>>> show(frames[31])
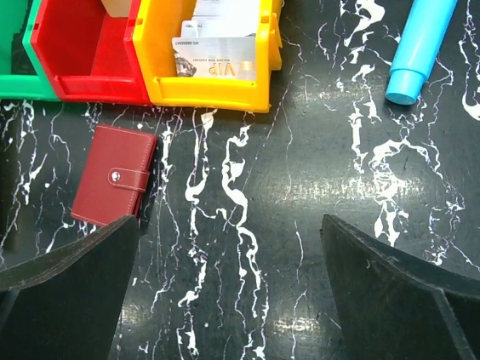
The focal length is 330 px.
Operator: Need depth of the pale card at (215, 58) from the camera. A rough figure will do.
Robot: About 32 cm
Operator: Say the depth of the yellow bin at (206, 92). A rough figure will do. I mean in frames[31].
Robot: About 31 cm
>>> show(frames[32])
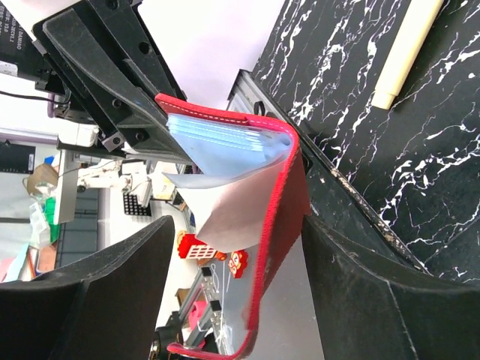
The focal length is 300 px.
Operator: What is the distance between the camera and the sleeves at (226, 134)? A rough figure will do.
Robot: About 14 cm
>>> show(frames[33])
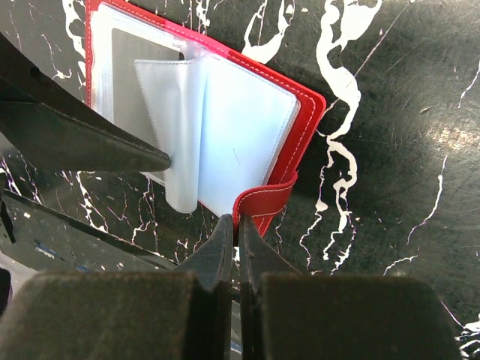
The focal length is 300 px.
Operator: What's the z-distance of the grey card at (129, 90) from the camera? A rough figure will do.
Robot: About 19 cm
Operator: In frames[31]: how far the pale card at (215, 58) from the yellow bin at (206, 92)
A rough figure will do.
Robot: About 4 cm
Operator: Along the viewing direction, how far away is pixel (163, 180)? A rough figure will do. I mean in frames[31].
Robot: About 35 cm
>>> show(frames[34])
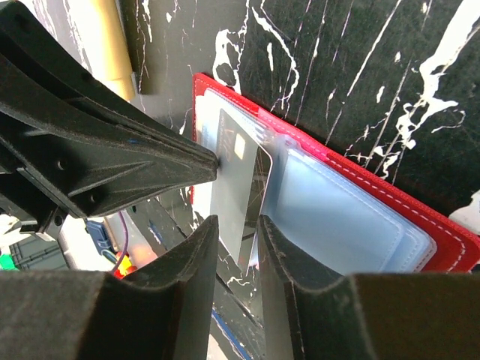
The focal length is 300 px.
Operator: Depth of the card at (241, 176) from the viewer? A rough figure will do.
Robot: About 16 cm
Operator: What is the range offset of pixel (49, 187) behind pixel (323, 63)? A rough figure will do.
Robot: About 4 cm
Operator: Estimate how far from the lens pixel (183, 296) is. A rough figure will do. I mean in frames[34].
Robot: About 6 cm
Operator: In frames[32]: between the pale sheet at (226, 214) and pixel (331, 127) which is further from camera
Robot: Pixel (331, 127)
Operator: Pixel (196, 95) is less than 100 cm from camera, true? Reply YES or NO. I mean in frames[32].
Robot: YES
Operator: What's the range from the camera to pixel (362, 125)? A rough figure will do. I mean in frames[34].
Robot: About 11 cm
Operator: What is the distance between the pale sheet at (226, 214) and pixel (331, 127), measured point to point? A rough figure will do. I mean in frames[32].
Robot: About 42 cm
